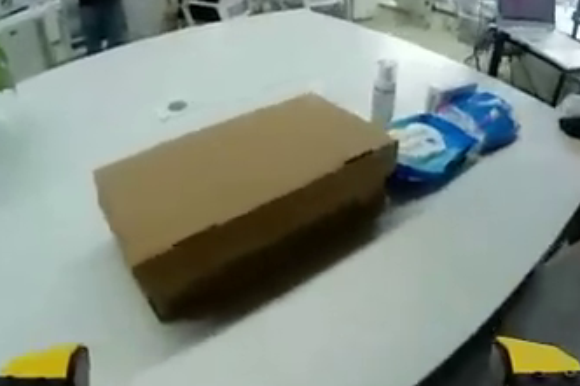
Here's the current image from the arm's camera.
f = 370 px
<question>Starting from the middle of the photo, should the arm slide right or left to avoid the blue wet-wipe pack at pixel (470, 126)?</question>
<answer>left</answer>
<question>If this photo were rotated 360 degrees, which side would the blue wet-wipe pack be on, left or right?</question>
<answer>right</answer>
